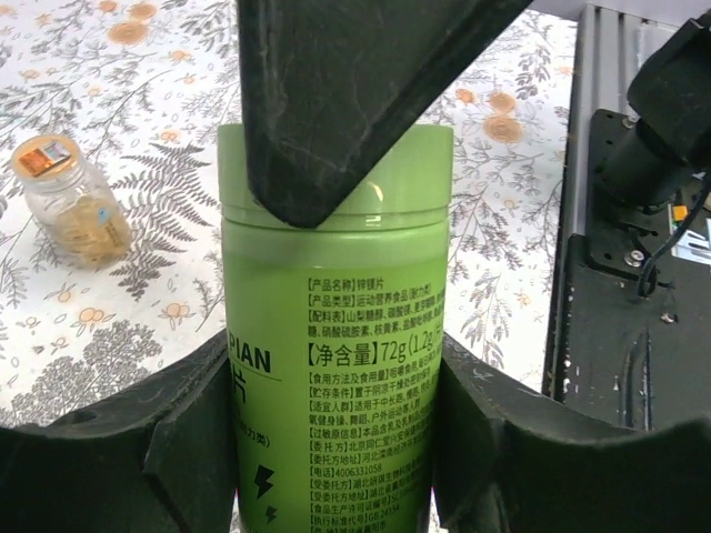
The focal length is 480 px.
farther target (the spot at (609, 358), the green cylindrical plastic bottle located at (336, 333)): the spot at (609, 358)
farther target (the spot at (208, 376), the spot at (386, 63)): the spot at (208, 376)
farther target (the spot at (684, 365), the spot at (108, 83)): the spot at (108, 83)
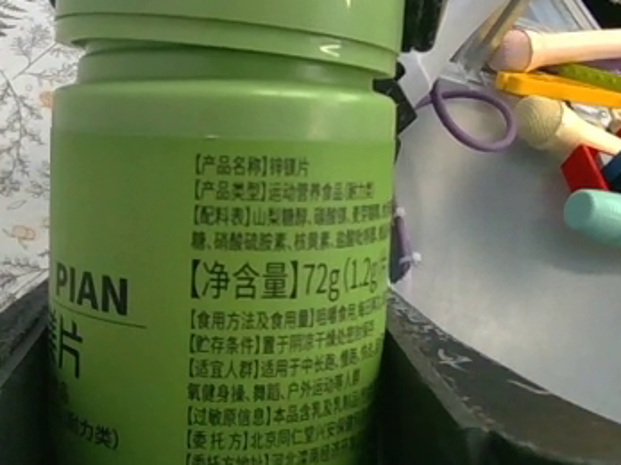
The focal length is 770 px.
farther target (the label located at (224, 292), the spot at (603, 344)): the spot at (603, 344)
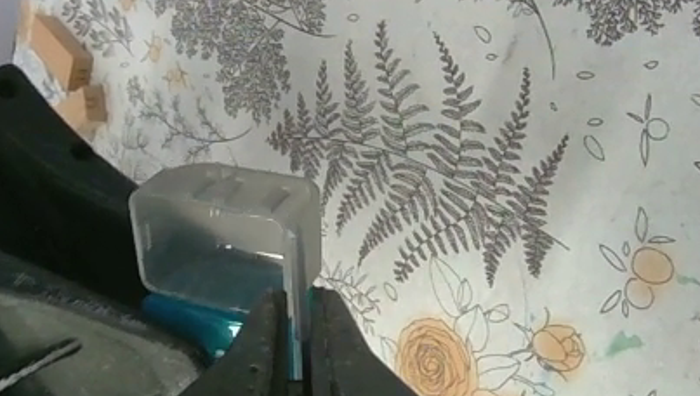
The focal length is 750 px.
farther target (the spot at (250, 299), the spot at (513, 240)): the spot at (513, 240)
